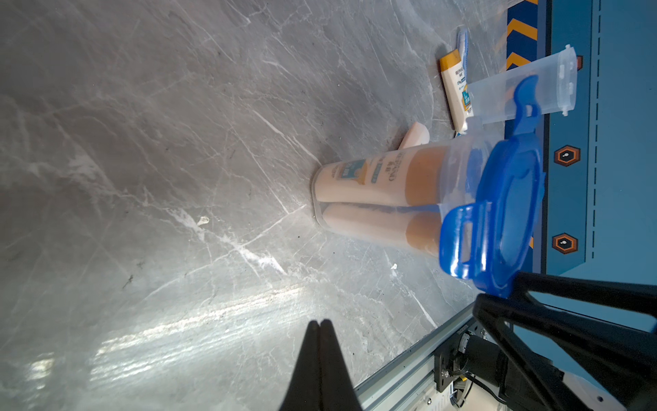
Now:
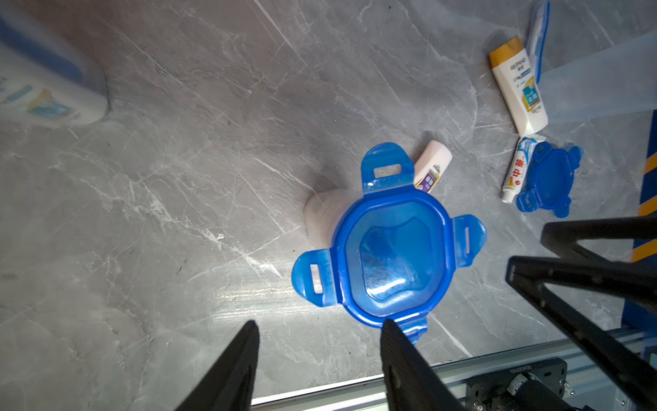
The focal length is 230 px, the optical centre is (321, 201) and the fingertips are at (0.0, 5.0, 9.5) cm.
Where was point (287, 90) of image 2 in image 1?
[292, 35]
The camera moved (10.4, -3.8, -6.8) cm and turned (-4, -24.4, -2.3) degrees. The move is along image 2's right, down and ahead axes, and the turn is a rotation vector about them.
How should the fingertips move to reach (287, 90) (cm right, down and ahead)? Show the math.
Match in image 1: (292, 35)
Lens distortion: small
Without the rotation = (292, 35) rotated by (4, 24.4, 2.3) degrees = (401, 1)
Disparity in x = 401 - 287 = 114 px
Pixels from centre = 401 - 321 = 80 px
Depth = (focal length × move right - pixels from centre × move ahead) / disparity = (230 × 10.4 - 80 × (-6.8)) / 114 = (2392 - (-544)) / 114 = 2936 / 114 = 25.8 cm
Right of the camera ≈ -3.7 cm
Down from the camera ≈ -11.6 cm
From the fingertips = (right, down, depth) - fingertips = (-3.7, -11.6, 25.8) - (0.0, 5.0, 9.5) = (-3.7, -16.6, 16.3) cm
Would closing now pinch that exact spot? no
